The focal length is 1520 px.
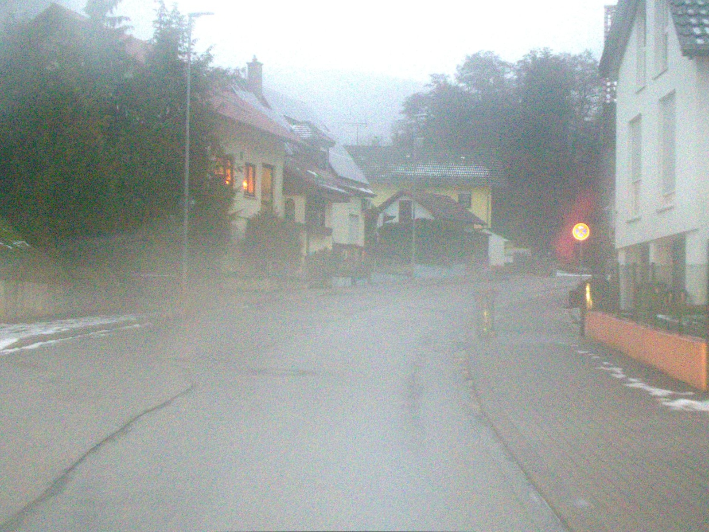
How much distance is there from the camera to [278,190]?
62740mm

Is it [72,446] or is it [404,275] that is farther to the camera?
[404,275]

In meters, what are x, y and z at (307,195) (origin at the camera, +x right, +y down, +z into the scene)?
(-1.95, -2.91, 62.93)

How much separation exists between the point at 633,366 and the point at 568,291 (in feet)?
123

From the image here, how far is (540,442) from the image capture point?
12.0 metres

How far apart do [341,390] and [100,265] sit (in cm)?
1954

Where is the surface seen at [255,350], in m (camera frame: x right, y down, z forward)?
(-1.49, 1.26, 22.90)

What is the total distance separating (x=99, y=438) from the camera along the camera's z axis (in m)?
11.9

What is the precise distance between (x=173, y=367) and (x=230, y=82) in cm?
2879

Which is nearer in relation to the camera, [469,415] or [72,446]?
[72,446]

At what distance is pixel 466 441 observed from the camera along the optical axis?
39.8ft

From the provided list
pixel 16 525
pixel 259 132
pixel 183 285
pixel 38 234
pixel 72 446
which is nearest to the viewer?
pixel 16 525

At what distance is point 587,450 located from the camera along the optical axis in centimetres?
1140

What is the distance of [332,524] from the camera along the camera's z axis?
861 centimetres

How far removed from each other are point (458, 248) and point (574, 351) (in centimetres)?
5696

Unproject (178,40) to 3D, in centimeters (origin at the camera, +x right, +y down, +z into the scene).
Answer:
(-535, -683, 4613)

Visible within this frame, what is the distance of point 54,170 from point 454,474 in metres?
23.0

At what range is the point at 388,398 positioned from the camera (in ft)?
52.1

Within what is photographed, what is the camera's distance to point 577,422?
13425 mm

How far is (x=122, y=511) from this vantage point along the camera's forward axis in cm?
883

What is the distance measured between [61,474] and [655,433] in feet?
16.4

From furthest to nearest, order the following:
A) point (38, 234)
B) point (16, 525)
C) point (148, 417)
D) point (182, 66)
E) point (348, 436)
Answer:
1. point (182, 66)
2. point (38, 234)
3. point (148, 417)
4. point (348, 436)
5. point (16, 525)
